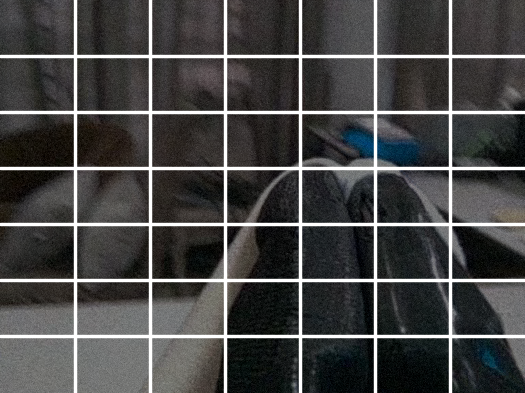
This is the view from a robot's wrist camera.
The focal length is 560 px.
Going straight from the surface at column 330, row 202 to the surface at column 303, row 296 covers 2 cm.
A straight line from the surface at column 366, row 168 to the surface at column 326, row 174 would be 1 cm long.
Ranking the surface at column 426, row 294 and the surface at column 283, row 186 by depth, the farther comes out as the surface at column 283, row 186.
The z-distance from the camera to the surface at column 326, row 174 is 9 cm.
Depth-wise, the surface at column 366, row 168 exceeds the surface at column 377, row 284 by 3 cm.
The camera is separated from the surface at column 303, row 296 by 6 cm.
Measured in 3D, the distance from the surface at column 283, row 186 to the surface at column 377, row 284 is 3 cm.
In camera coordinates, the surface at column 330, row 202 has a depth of 8 cm.
